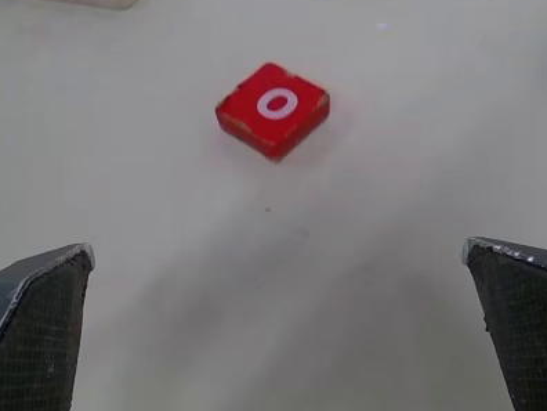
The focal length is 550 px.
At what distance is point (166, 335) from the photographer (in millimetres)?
155

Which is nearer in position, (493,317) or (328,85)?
(493,317)

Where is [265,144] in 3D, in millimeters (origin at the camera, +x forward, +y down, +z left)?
(187, -21, 3)

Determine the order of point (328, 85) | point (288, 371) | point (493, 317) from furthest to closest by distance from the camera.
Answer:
1. point (328, 85)
2. point (288, 371)
3. point (493, 317)

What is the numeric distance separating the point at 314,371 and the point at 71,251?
3.09 inches

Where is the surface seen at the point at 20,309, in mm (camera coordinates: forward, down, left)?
(68, 13, 33)

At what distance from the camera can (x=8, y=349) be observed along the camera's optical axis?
0.209ft

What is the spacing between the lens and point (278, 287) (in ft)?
0.53

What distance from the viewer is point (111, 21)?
244 millimetres

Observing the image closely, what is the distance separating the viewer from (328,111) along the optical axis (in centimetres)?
19.9

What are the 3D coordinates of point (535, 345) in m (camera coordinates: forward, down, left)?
(0.082, 0.021, -0.039)

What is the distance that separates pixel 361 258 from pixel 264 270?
0.03 m

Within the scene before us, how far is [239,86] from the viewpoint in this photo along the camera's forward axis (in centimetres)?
20.3

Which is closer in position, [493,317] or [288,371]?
[493,317]

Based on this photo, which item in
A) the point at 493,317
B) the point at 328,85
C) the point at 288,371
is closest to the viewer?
the point at 493,317

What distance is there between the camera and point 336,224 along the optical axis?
17.3cm

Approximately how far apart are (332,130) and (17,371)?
14.7cm

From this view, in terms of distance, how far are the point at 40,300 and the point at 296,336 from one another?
8.9 cm

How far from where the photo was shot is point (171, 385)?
5.71 inches

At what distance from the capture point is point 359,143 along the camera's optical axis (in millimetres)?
190

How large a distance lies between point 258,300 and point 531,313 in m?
0.09

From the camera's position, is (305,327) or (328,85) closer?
(305,327)
